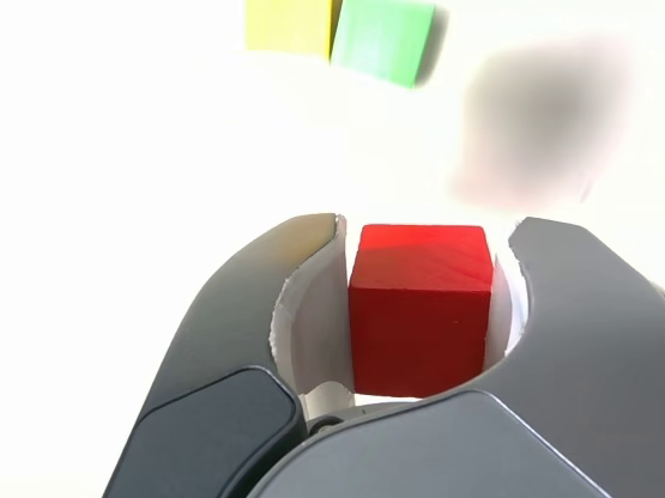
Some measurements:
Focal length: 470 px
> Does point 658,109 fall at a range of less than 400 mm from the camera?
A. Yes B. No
A
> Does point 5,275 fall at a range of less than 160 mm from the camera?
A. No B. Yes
A
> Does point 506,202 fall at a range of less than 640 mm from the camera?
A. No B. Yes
B
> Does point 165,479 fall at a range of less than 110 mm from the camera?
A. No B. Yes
B
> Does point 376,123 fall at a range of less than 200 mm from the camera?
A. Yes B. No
B
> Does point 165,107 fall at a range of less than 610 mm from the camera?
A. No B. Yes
B
